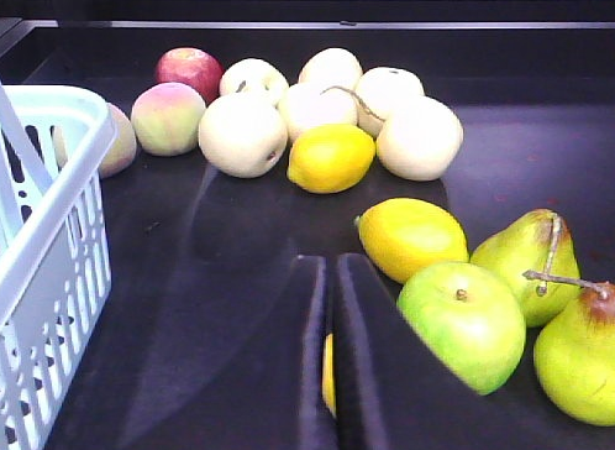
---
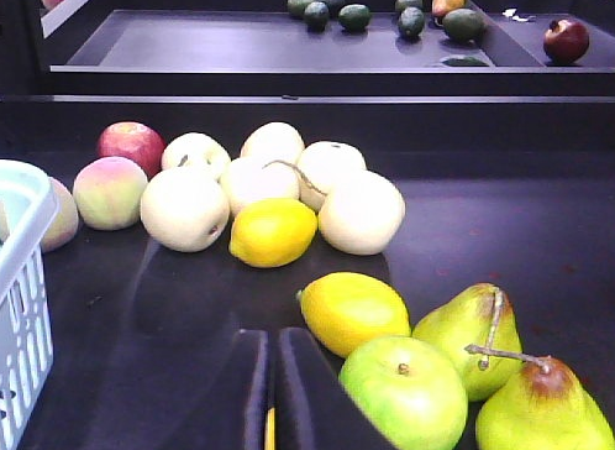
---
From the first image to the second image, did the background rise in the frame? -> no
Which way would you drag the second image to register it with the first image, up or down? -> up
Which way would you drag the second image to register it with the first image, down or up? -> up
